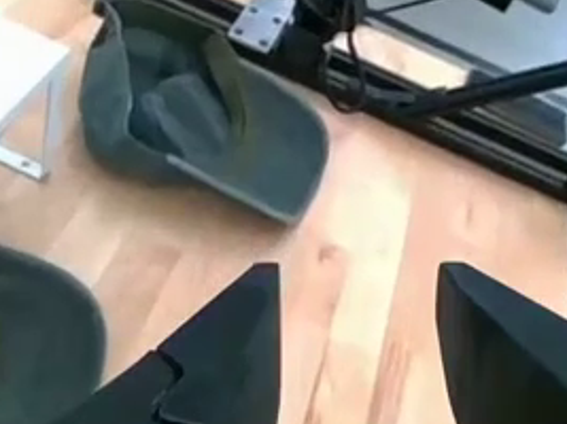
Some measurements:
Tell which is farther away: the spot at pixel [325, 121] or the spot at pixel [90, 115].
spot at pixel [325, 121]
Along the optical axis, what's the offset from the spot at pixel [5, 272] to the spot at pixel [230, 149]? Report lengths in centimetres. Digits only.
18.1
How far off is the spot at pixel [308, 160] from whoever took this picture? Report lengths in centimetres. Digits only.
67.6
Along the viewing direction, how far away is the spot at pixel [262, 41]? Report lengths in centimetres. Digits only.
77.2
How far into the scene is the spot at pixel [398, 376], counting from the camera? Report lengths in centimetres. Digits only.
57.5
